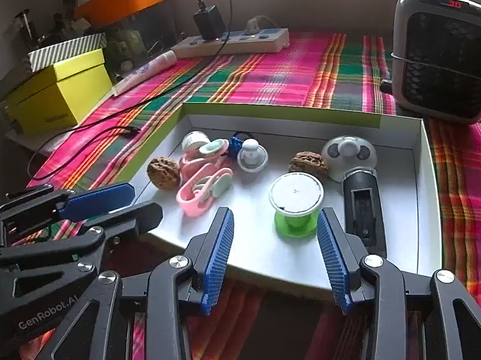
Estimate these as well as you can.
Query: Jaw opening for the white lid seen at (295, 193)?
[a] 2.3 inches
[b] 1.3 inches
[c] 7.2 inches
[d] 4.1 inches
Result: b
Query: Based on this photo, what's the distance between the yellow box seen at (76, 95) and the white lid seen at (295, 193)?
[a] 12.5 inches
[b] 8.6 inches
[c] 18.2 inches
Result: c
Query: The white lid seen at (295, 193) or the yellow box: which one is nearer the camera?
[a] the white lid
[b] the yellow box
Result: a
